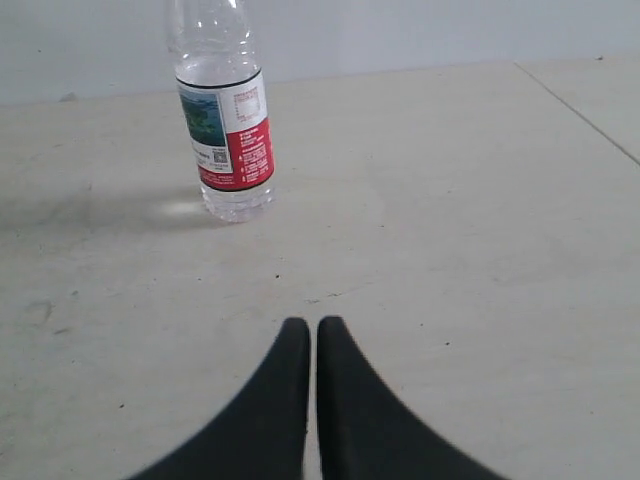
Of the point at 631,428 and the bottle @ 224,120, the more distant from the viewpoint is the bottle @ 224,120.
The depth at the point at 154,162 is 0.508m.
Subtracting the depth of the point at 404,274 from that of the point at 303,56 gives 0.280m.
The camera's distance to the point at 248,249 comes out to 0.393m.
The distance between the lens and the point at 415,134 is 0.532m.
The depth at the point at 194,76 is 0.346m.
Going straight from the bottle @ 224,120 to the point at 154,162 covers 0.178m.
